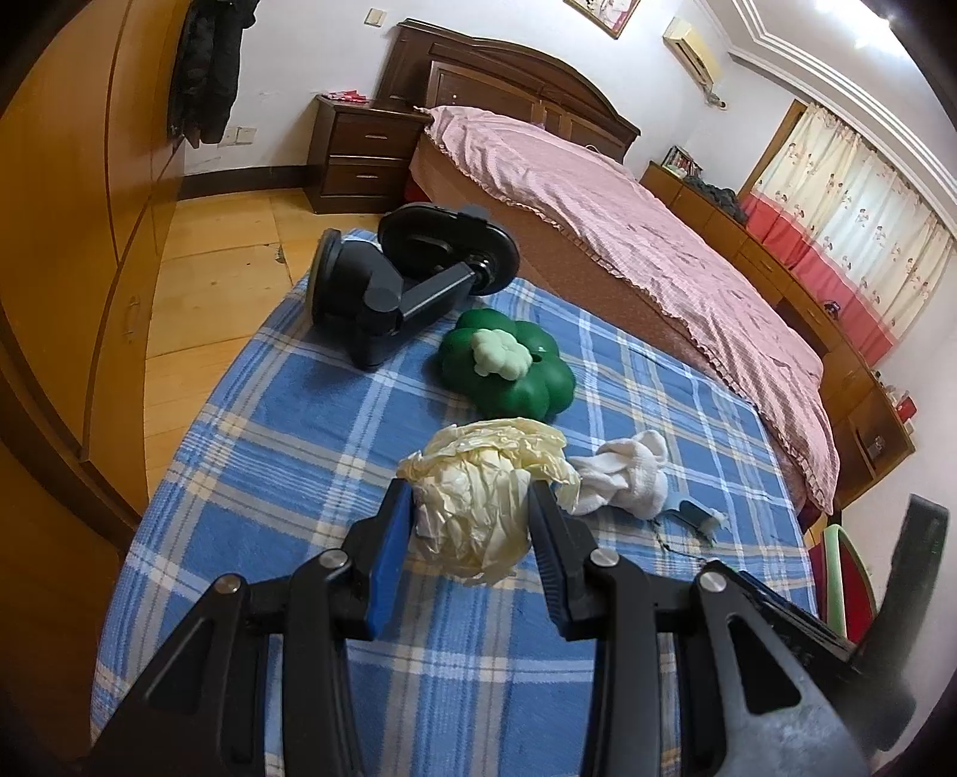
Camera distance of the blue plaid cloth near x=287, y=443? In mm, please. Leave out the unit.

167

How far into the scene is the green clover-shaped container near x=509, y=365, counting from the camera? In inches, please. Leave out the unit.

8.0

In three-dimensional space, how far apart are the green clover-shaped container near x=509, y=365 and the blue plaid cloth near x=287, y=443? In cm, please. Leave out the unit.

12.5

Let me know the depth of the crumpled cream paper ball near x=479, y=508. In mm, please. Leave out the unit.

112

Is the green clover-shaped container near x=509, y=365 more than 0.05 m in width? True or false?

True.

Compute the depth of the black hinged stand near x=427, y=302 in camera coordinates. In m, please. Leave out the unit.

0.212

